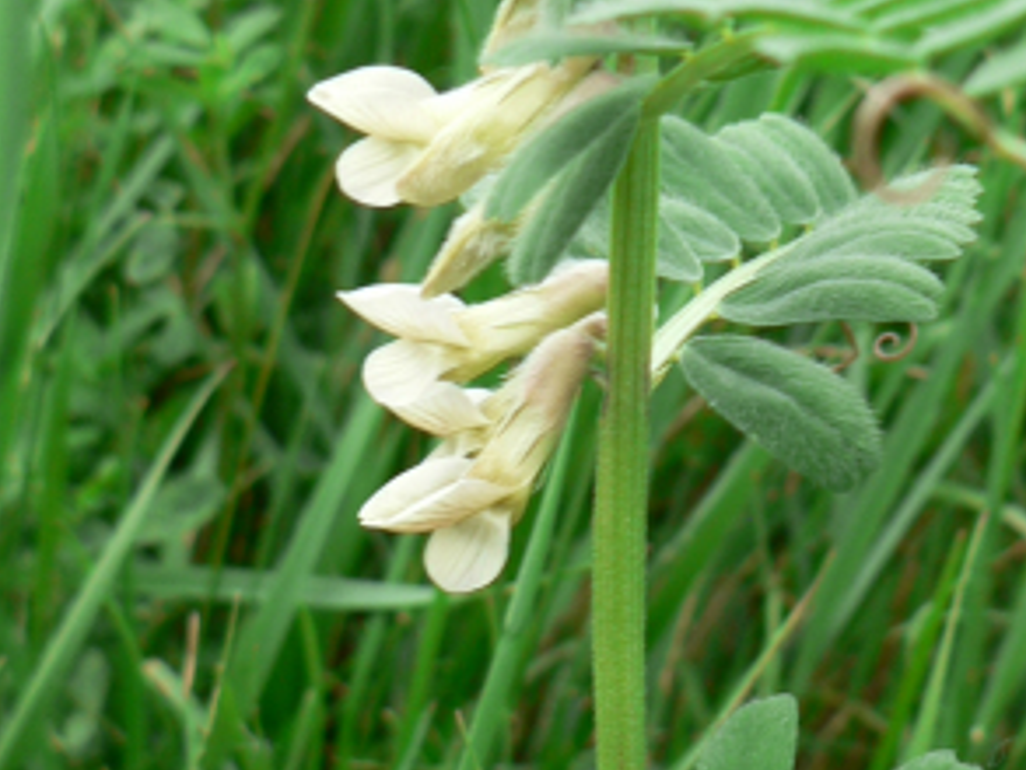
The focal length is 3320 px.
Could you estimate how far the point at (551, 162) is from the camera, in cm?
It's about 22.7 centimeters away.
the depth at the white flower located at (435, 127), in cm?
Estimated at 24.8 centimeters.
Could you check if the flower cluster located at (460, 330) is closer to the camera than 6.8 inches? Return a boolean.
False
